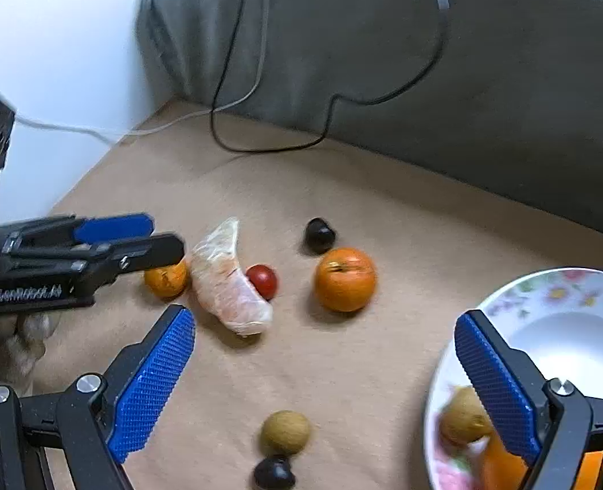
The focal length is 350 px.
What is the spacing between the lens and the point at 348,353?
21.3cm

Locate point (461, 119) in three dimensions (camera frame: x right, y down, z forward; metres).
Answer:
(0.122, -0.094, 0.237)

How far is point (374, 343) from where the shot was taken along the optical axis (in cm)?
21.4

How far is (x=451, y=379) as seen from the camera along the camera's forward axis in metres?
0.164

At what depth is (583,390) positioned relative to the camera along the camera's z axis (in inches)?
5.85

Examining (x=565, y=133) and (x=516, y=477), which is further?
(x=565, y=133)

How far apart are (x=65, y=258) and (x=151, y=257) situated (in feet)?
0.161

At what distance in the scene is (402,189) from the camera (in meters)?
0.288

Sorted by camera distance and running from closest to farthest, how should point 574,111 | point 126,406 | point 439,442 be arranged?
point 126,406 → point 439,442 → point 574,111

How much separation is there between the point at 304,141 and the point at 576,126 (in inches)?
10.26

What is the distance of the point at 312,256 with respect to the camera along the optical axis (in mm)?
266

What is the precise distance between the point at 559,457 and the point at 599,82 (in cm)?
21.4

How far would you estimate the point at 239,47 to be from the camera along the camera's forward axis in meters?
0.332

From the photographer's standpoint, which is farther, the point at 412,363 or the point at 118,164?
the point at 118,164

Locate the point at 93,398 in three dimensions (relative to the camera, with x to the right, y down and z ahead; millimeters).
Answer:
(-51, 38, 70)

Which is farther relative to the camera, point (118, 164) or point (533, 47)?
point (118, 164)

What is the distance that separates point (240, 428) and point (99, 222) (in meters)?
0.166

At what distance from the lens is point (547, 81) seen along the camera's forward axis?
16.7 cm

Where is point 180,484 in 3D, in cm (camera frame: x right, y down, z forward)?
(-7.6, 14.8, 17.2)

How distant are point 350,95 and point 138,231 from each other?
21.0 centimetres

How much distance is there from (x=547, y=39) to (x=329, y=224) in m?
0.211

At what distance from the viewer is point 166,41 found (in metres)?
0.381

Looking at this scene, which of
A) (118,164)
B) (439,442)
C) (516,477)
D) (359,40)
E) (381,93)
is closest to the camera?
(516,477)
